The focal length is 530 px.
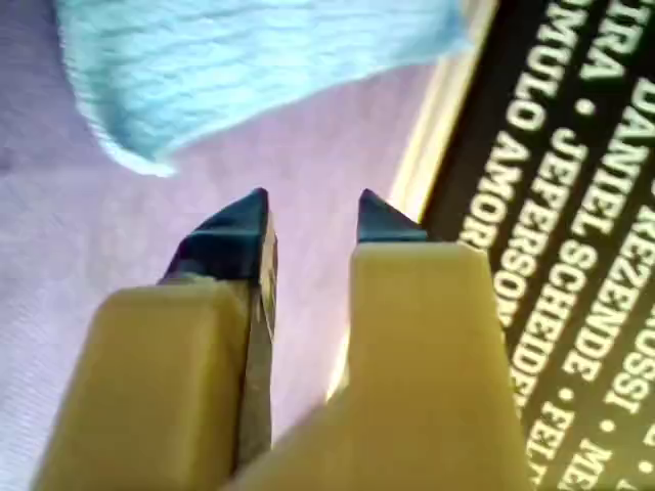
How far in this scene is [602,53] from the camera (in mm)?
414

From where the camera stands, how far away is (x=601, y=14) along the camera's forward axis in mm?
408
